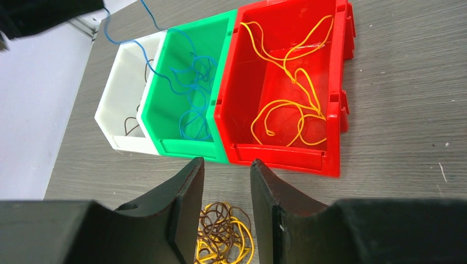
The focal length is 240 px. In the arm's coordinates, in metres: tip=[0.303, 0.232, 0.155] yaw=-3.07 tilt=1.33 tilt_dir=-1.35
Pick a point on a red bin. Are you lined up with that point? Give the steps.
Red bin: at (256, 83)
Spot straight below the gripper: (296, 195)
Offset right in the picture ≈ -0.026 m
Offset up in the picture ≈ 0.138 m
Picture right, in the arm's axes = (cos(yaw), sin(yaw)) = (cos(-3.07), sin(-3.07)) = (-0.997, -0.072)
Picture up, in the arm's axes = (-sin(yaw), cos(yaw)) = (0.072, -0.997)
Move = offset right · picture right + offset up · picture up = -0.026 · (-0.997, -0.072) + 0.138 · (0.072, -0.997) = (0.036, -0.136) m
Target = tip + move = (0.303, 0.232) + (0.036, -0.136) = (0.339, 0.096) m
Distance to move = √(0.036² + (-0.136)²) = 0.141 m
Lined up (within 0.02 m)? 0.141 ≥ 0.02, so no
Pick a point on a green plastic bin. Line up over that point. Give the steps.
Green plastic bin: at (208, 31)
Spot straight below the gripper: (296, 195)
Offset right in the picture ≈ -0.072 m
Offset up in the picture ≈ 0.213 m
Picture right, in the arm's axes = (cos(yaw), sin(yaw)) = (cos(-3.07), sin(-3.07)) = (-0.997, -0.072)
Picture up, in the arm's axes = (-sin(yaw), cos(yaw)) = (0.072, -0.997)
Move = offset right · picture right + offset up · picture up = -0.072 · (-0.997, -0.072) + 0.213 · (0.072, -0.997) = (0.087, -0.207) m
Target = tip + move = (0.303, 0.232) + (0.087, -0.207) = (0.390, 0.025) m
Distance to move = √(0.087² + (-0.207)²) = 0.225 m
Lined up to begin with (within 0.02 m)? 0.225 ≥ 0.02, so no
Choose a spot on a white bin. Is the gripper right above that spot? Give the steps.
White bin: at (120, 99)
Spot straight below the gripper: (296, 195)
Offset right in the picture ≈ -0.265 m
Offset up in the picture ≈ 0.177 m
Picture right, in the arm's axes = (cos(yaw), sin(yaw)) = (cos(-3.07), sin(-3.07)) = (-0.997, -0.072)
Picture up, in the arm's axes = (-sin(yaw), cos(yaw)) = (0.072, -0.997)
Move = offset right · picture right + offset up · picture up = -0.265 · (-0.997, -0.072) + 0.177 · (0.072, -0.997) = (0.277, -0.157) m
Target = tip + move = (0.303, 0.232) + (0.277, -0.157) = (0.580, 0.075) m
Distance to move = √(0.277² + (-0.157)²) = 0.318 m
Lined up (within 0.02 m)? 0.318 ≥ 0.02, so no
